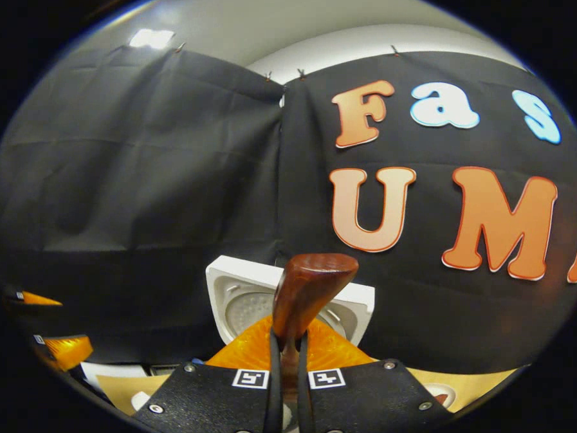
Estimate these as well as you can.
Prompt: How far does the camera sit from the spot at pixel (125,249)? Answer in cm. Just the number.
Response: 55.7

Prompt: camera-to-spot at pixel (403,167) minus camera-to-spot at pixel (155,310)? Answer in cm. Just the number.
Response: -8.5

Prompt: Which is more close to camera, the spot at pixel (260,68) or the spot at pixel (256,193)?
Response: spot at pixel (256,193)

